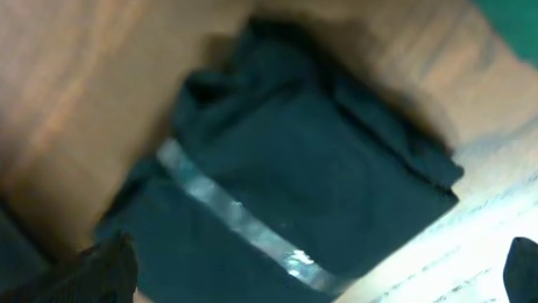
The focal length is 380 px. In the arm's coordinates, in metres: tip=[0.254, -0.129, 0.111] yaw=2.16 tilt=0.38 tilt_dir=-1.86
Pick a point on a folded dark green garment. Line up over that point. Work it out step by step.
Folded dark green garment: at (312, 170)
Where the gripper would land: (367, 175)
Offset right in the image ≈ -0.025 m
Offset up in the image ≈ 0.002 m
Image right, in the arm's axes = (cos(yaw), sin(yaw)) = (cos(2.16), sin(2.16)) = (-0.556, 0.831)
Image up, in the arm's axes = (-sin(yaw), cos(yaw)) = (-0.831, -0.556)
Move = offset right × image right + offset up × image up = -0.025 × (-0.556, 0.831) + 0.002 × (-0.831, -0.556) = (0.012, -0.022) m
New position = tip + move = (0.254, -0.129) + (0.012, -0.022) = (0.266, -0.151) m
Distance to move = √(0.012² + (-0.022)²) = 0.025 m
Already lined up (within 0.02 m)? 0.025 ≥ 0.02, so no
